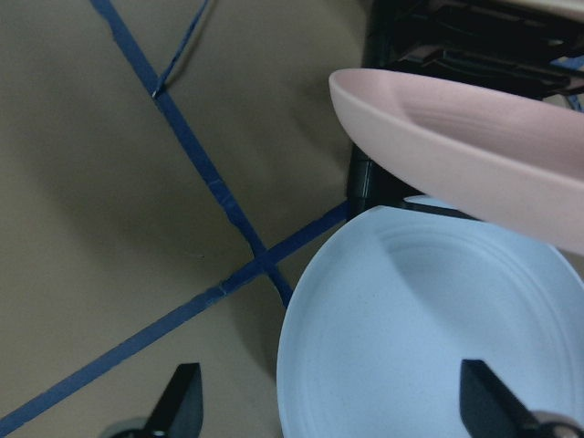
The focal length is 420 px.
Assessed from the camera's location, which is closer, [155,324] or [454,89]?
[454,89]

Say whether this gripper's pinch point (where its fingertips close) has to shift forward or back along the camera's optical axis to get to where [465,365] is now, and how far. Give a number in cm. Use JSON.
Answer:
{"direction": "back", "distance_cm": 1.9}

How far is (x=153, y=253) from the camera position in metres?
0.25

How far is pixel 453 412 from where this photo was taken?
0.852 feet

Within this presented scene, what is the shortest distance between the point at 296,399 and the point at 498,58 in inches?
8.70

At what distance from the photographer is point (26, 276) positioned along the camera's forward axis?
242 millimetres

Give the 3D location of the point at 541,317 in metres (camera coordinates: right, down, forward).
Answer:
(0.149, 0.058, 0.254)

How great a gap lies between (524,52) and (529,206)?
0.500 ft

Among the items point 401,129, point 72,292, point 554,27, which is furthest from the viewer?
point 72,292

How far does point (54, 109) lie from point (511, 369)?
0.31 m

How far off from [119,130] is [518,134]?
0.23m

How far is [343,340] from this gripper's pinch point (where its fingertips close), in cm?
9.2

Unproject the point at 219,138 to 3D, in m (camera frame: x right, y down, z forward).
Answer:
(-0.046, -0.050, 0.257)

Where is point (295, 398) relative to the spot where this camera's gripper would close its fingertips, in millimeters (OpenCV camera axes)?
(-12, 41, 75)

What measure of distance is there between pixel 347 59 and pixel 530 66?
4.15 inches

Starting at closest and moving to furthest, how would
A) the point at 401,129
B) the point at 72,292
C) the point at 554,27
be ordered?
the point at 401,129 → the point at 554,27 → the point at 72,292

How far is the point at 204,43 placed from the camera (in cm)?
25.3

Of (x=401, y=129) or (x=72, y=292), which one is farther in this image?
(x=72, y=292)

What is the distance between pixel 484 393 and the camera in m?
0.12

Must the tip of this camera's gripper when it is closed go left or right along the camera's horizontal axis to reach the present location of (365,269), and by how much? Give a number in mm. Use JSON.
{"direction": "right", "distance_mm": 29}

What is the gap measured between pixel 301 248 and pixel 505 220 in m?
0.15

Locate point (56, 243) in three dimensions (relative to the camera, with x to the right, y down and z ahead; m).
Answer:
(-0.138, 0.013, 0.244)

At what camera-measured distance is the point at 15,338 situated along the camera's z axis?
0.24 meters

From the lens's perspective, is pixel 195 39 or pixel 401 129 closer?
pixel 401 129

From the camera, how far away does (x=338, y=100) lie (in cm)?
18.2

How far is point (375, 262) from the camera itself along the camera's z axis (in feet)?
0.82

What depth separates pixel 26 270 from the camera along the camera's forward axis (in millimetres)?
242
